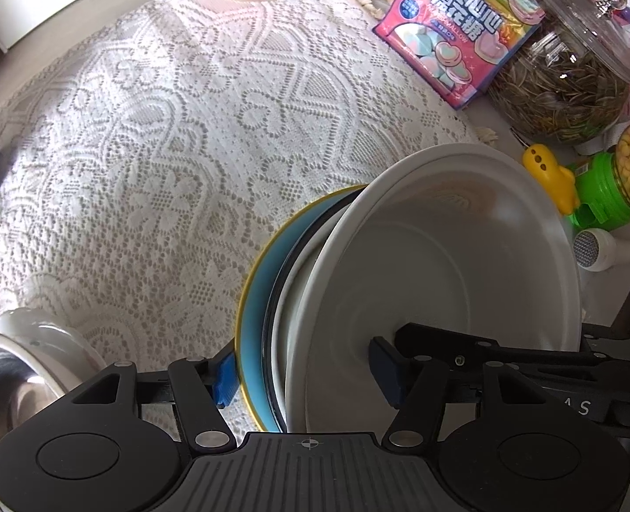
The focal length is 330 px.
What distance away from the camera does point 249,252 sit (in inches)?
8.61

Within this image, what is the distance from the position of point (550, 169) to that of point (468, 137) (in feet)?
0.267

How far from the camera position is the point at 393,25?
0.844 feet

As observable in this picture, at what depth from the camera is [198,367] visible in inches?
3.72

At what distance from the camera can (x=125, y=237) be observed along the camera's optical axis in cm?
21.4

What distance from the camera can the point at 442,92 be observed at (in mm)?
261

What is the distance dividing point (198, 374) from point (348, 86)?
0.253 metres

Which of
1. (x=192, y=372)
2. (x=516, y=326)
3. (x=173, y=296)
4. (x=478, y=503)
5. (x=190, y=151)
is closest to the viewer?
(x=478, y=503)

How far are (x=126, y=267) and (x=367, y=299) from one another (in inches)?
6.70

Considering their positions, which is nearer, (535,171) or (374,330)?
(374,330)

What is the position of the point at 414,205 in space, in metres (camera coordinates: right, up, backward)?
(0.042, 0.022, -0.135)

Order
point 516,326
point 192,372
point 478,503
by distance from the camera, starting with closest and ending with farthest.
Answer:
point 478,503
point 192,372
point 516,326

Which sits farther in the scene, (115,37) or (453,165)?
(115,37)

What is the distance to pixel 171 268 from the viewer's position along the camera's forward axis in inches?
8.30

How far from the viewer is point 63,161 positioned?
8.66 inches

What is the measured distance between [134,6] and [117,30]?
0.048 metres

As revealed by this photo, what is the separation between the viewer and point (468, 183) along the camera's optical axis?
116 millimetres

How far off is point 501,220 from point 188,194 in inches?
7.91

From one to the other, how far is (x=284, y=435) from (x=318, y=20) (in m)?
0.343

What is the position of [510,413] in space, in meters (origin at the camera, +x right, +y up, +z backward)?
(0.046, -0.036, -0.060)

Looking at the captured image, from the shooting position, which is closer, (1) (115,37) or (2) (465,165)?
(2) (465,165)

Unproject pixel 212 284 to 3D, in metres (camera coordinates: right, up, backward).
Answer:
(-0.069, -0.019, -0.213)

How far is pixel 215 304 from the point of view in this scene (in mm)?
210
